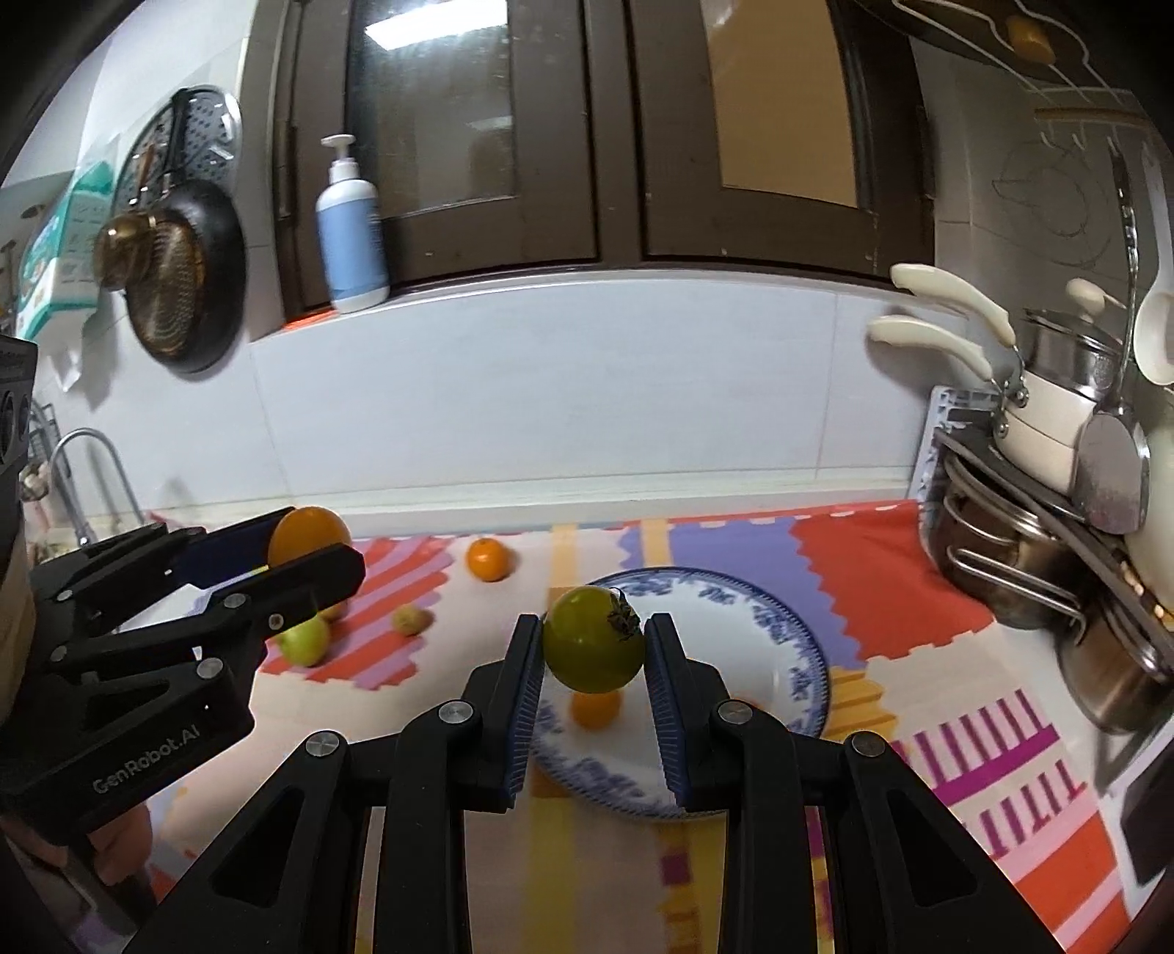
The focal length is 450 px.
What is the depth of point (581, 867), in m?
0.184
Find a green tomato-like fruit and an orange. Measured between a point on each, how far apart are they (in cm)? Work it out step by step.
Green tomato-like fruit: pixel (593, 641), depth: about 10.6 cm
Orange: pixel (593, 710), depth: about 25.5 cm
Offset in the image plane: about 9.2 cm
Depth offset = 25.5 - 10.6 = 14.9 cm
Total distance = sqrt(offset in the image plane^2 + depth offset^2) = sqrt(9.2^2 + 14.9^2) = 17.5 cm
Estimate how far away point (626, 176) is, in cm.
34.8
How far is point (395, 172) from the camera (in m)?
0.343
